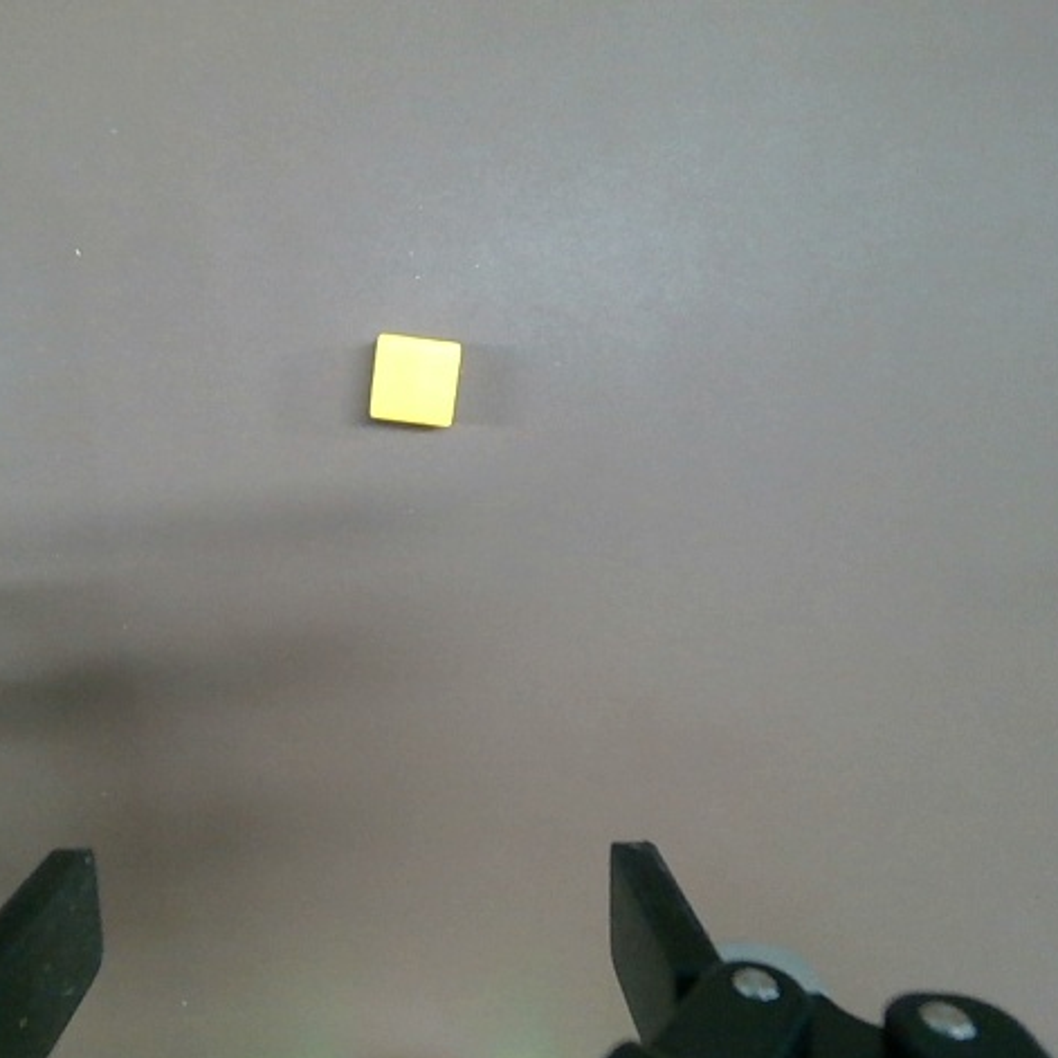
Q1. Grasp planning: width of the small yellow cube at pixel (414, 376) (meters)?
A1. Close to 0.051 meters.

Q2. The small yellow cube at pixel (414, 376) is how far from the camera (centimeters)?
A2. It's roughly 53.3 centimeters from the lens.

